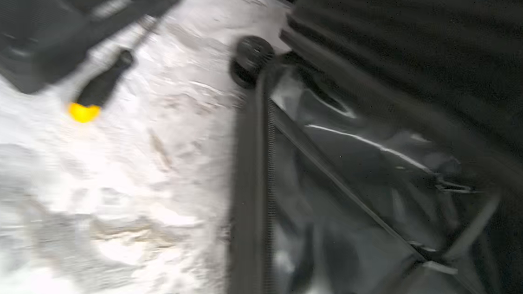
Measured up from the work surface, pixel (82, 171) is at 0.0 centimeters.
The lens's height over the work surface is 31.1 centimeters.
